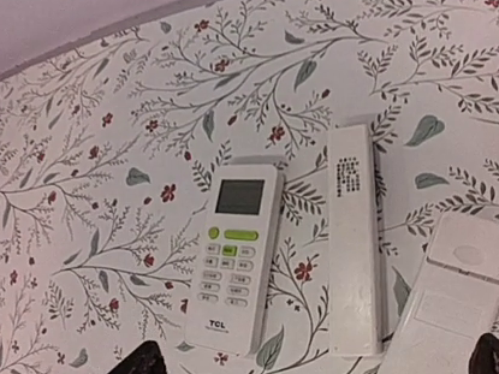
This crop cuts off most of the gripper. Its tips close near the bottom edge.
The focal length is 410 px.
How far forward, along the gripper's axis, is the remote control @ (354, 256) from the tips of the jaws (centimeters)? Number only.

13.0

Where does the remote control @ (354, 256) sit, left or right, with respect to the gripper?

right

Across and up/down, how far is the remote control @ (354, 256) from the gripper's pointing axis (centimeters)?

right: 2.4, down: 7.2

